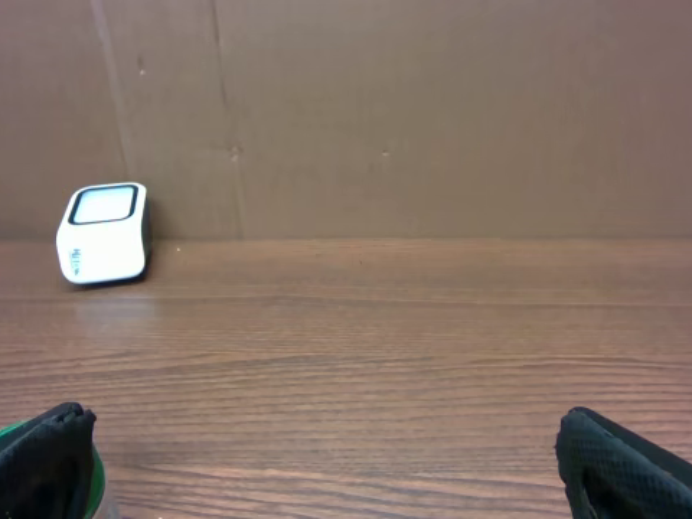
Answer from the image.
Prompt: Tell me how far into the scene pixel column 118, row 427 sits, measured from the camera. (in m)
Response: 0.337 m

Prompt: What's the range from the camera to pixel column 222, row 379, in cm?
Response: 38.2 cm

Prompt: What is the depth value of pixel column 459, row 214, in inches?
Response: 24.6 in

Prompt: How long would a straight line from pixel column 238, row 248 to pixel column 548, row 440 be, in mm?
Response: 432 mm

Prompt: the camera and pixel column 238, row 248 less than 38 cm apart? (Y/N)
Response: N

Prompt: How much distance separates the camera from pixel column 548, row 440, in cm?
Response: 32.2 cm

